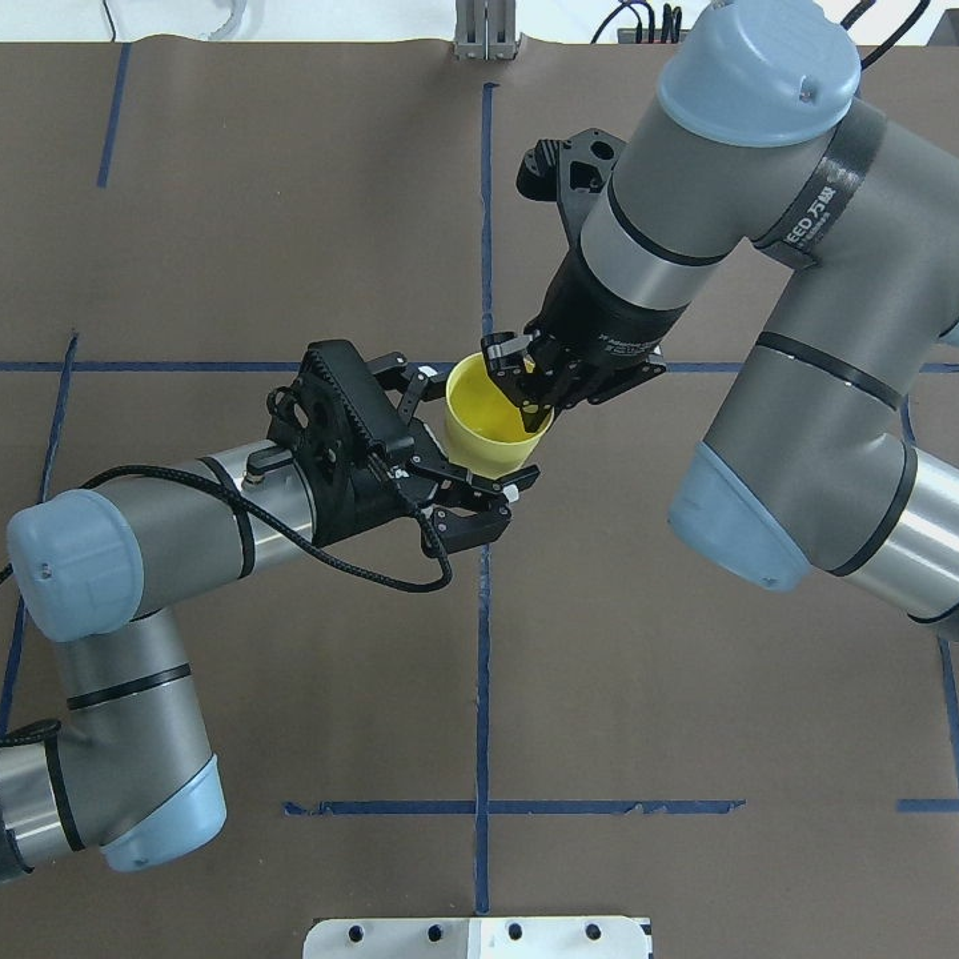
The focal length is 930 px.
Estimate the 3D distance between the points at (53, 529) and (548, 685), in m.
0.44
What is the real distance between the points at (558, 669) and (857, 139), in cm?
51.0
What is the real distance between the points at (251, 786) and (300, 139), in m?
0.65
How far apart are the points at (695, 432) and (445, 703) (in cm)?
34.1
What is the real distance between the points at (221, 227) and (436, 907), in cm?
67.5
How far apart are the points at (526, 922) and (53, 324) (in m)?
0.70
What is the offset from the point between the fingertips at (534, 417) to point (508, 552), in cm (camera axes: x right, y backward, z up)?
-1.9, -15.0, -11.0
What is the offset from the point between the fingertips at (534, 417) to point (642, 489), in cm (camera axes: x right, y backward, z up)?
10.4, -17.4, -5.4
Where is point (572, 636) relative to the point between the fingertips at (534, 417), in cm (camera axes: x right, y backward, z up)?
3.6, -12.5, -18.0
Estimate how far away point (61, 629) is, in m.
0.48
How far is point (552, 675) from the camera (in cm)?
79.5
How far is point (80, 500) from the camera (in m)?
0.49
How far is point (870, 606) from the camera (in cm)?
82.0
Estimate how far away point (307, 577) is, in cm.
82.3
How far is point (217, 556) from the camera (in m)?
0.51
